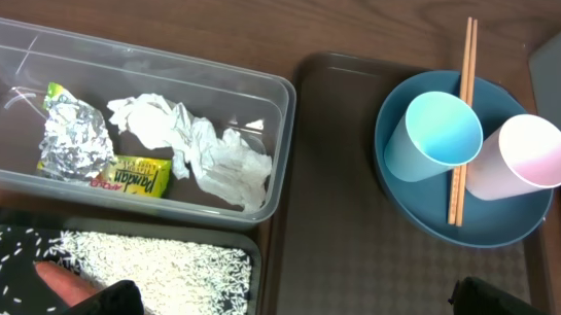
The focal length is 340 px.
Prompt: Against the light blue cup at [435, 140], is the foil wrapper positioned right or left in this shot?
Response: Left

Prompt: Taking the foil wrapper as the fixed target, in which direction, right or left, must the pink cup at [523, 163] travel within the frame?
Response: Left

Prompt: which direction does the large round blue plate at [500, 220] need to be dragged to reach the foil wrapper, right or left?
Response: Left

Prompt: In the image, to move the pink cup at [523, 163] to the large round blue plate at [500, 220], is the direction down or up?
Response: Down

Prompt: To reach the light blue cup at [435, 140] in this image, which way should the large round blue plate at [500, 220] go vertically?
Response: Up

